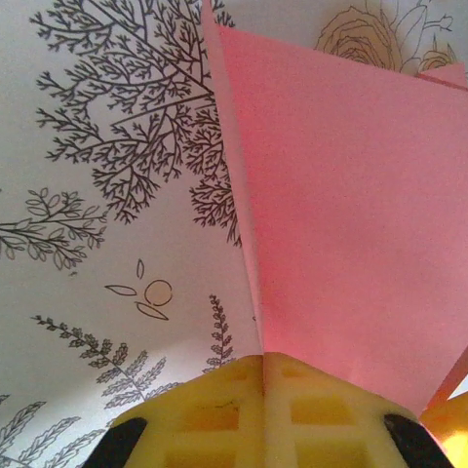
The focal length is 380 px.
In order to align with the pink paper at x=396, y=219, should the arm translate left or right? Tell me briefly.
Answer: The pink paper at x=396, y=219 lies to the gripper's right.
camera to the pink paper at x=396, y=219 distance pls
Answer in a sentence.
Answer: The camera sees the pink paper at x=396, y=219 at a depth of 116 mm.
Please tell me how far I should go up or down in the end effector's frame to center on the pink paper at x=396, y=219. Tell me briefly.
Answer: It's 25 mm up.
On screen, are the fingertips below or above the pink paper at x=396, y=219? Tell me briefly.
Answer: The fingertips appear below the pink paper at x=396, y=219 in the picture.
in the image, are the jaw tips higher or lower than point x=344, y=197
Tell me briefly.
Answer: In the image, the jaw tips appear lower than point x=344, y=197.
